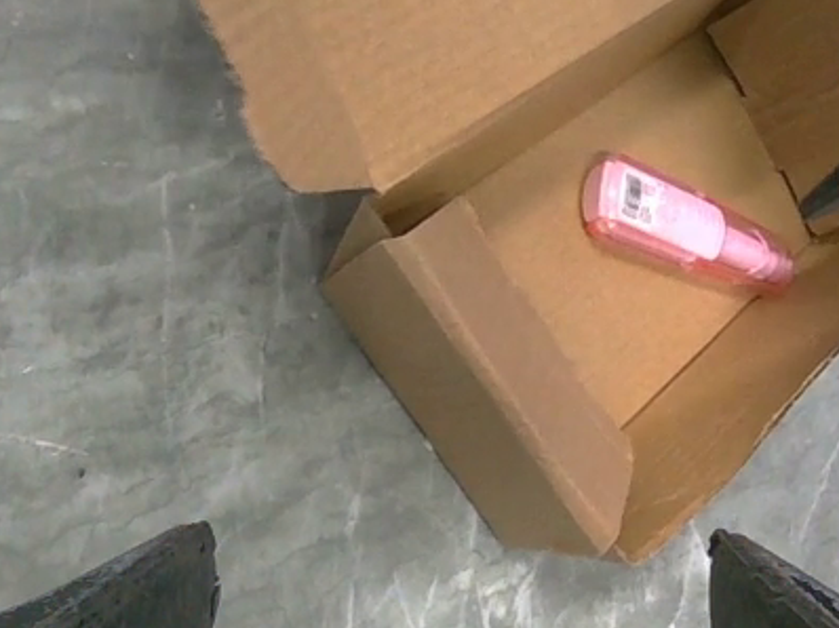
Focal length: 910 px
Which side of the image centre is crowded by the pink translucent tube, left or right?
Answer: right
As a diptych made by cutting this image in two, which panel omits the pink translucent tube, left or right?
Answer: left
